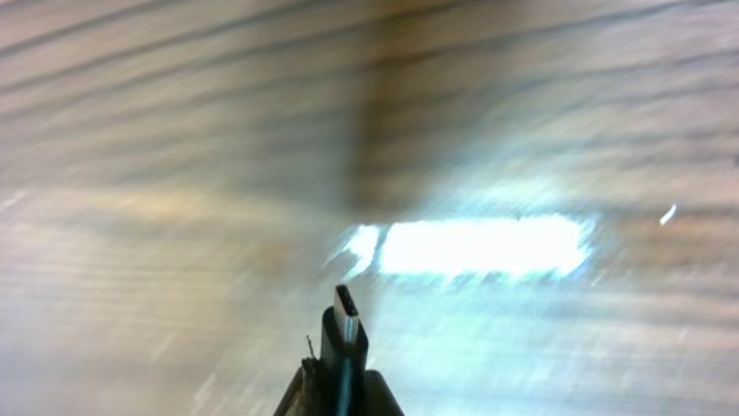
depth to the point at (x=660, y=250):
0.10 metres
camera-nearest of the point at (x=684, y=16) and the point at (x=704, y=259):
The point at (x=684, y=16)
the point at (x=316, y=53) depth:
0.09 metres
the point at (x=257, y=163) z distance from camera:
0.10 metres
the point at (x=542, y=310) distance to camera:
0.12 metres
